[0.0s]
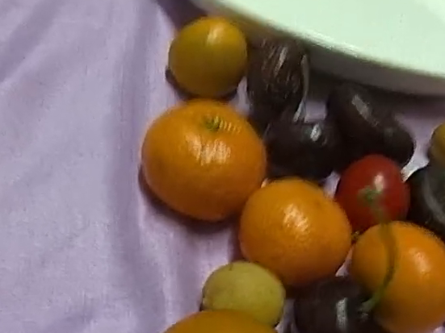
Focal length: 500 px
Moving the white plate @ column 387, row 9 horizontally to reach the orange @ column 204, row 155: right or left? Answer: left
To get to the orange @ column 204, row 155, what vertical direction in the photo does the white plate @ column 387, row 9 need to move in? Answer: down
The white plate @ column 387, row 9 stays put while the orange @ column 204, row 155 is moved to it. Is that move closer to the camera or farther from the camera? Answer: farther
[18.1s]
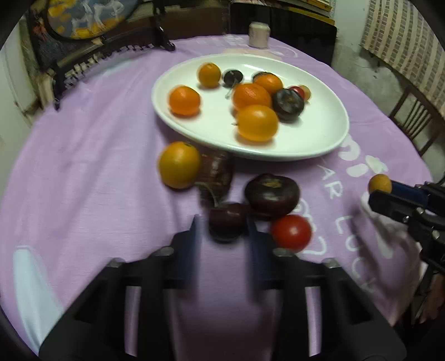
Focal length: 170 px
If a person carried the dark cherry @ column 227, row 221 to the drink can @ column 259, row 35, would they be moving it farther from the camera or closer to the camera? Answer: farther
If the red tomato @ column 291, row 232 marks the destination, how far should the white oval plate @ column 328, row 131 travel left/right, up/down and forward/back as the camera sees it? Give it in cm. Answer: 8.3 centimeters to the left, 9.3 centimeters down, 7.1 centimeters back
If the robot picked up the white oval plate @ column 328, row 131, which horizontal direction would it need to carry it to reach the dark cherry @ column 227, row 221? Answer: left
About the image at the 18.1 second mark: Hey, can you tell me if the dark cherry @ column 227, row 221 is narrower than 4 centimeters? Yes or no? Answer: yes
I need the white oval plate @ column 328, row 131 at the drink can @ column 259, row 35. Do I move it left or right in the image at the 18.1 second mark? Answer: left
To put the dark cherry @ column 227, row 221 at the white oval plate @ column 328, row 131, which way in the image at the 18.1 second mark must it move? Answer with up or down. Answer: up
